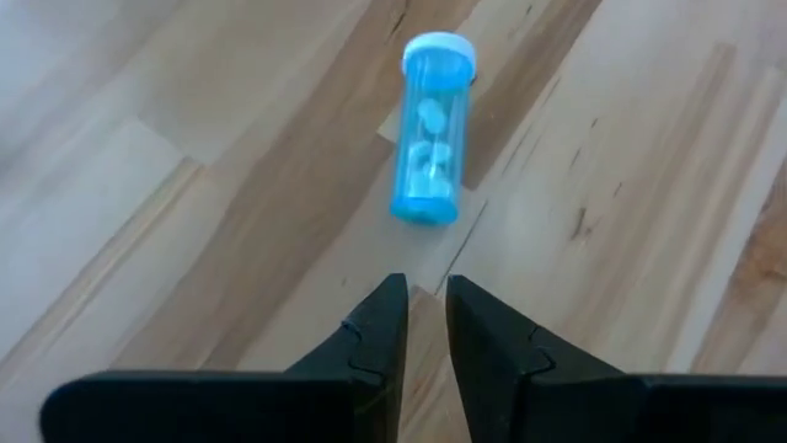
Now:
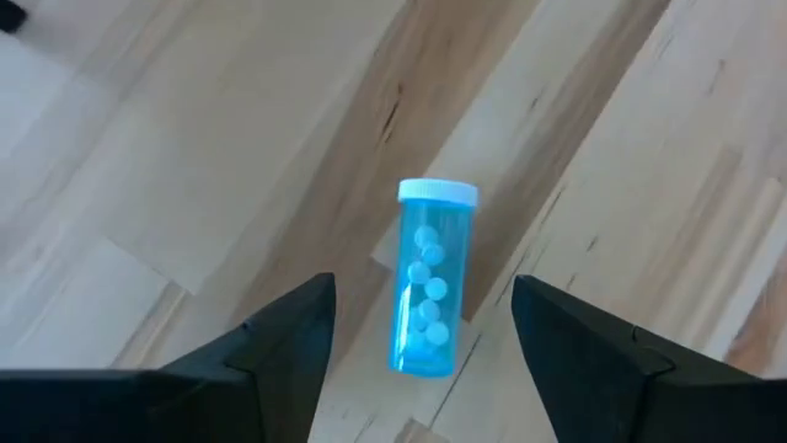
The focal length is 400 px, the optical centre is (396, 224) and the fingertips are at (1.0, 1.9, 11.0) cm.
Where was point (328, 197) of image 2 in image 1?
[340, 84]
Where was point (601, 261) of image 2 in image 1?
[605, 140]
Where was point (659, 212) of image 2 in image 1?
[659, 97]
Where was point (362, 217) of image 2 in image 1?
[369, 99]
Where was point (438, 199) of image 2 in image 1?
[441, 48]
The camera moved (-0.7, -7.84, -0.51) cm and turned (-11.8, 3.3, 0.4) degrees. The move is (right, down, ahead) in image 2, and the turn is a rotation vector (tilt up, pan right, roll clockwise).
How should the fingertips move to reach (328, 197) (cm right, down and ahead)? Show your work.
In image 1: (340, 84)
Lens distortion: small
With the camera's turn undone = (340, 84) rotated by (11.8, -3.3, -0.4) degrees = (308, -19)
Disparity in y = -19 - 197 = -216 px
Pixels from centre = -19 - 224 = -243 px
Depth = (focal length × move down - pixels from centre × move ahead) / disparity = (400 × (-7.84) - (-243) × (-0.51)) / (-216) = (-3136 - 123.93) / (-216) = -3259.93 / (-216) = 15.1 cm
Right of the camera = (x - centre x) × depth / focal length = (328 - 396) × 15.1 / 400 = -2.6 cm
Down from the camera = (y - centre y) × depth / focal length = (197 - 224) × 15.1 / 400 = -1.0 cm
From the fingertips = (right, down, depth) - fingertips = (-2.6, -1.0, 15.1) - (1.0, 1.9, 11.0) = (-3.6, -2.9, 4.1) cm
Between the fingers? no
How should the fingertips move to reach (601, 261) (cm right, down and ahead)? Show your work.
In image 1: (605, 140)
Lens distortion: small
With the camera's turn undone = (605, 140) rotated by (11.8, -3.3, -0.4) degrees = (588, 51)
Disparity in y = 51 - 261 = -210 px
Pixels from centre = 51 - 224 = -173 px
Depth = (focal length × move down - pixels from centre × move ahead) / disparity = (400 × (-7.84) - (-173) × (-0.51)) / (-210) = (-3136 - 88.23) / (-210) = -3224.23 / (-210) = 15.4 cm
Right of the camera = (x - centre x) × depth / focal length = (601 - 396) × 15.4 / 400 = 7.9 cm
Down from the camera = (y - centre y) × depth / focal length = (261 - 224) × 15.4 / 400 = 1.4 cm
From the fingertips = (right, down, depth) - fingertips = (7.9, 1.4, 15.4) - (1.0, 1.9, 11.0) = (6.9, -0.5, 4.4) cm
Between the fingers? no
